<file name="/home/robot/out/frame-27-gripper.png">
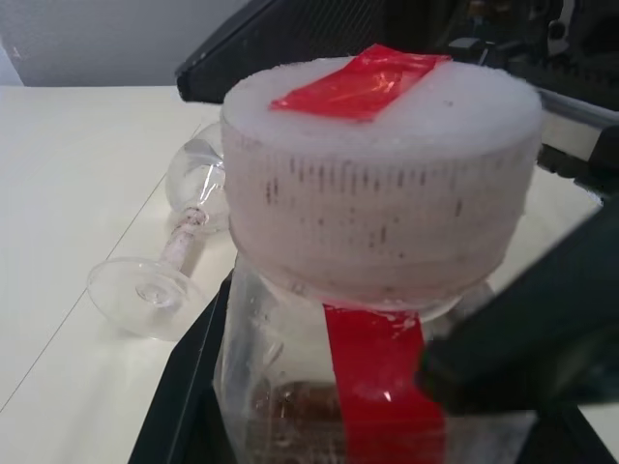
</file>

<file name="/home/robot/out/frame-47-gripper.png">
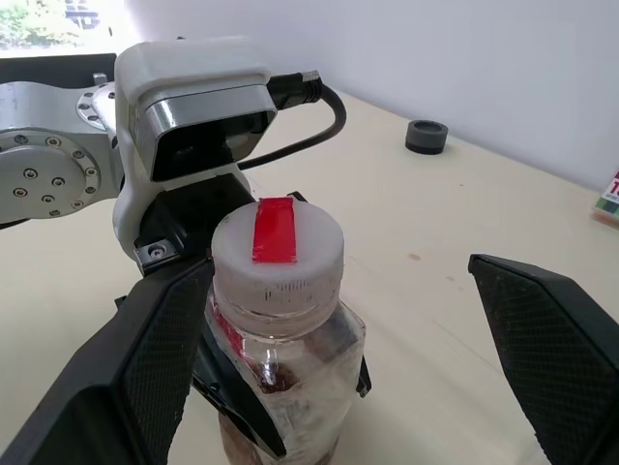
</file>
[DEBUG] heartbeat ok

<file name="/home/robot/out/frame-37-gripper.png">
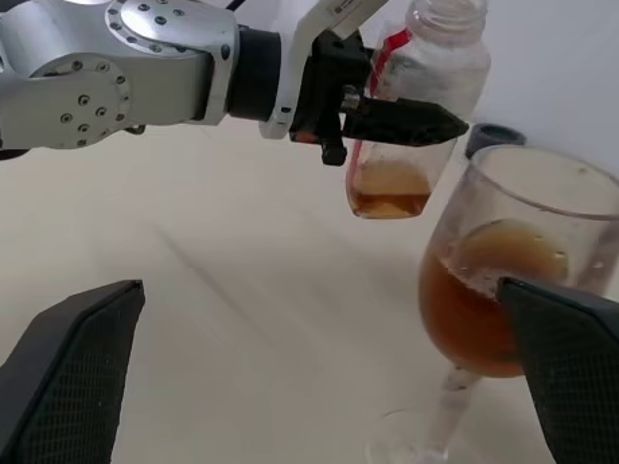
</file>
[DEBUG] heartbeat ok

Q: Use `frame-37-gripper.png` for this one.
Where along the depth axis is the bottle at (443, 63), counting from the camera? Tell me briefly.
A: 27.1 centimetres from the camera.
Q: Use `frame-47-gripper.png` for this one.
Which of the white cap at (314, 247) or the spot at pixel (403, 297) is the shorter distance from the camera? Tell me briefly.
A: Pretty sure it's the white cap at (314, 247).
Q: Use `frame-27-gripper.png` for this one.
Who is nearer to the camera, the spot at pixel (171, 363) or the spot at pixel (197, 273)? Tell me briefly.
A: Should be the spot at pixel (171, 363).
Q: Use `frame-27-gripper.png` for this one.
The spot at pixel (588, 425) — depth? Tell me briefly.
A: 6.1 centimetres from the camera.
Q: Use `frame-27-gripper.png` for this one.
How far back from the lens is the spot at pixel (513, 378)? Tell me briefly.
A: 5.6 centimetres from the camera.
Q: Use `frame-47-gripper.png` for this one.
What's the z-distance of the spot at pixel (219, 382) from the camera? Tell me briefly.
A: It's roughly 12.3 centimetres from the lens.
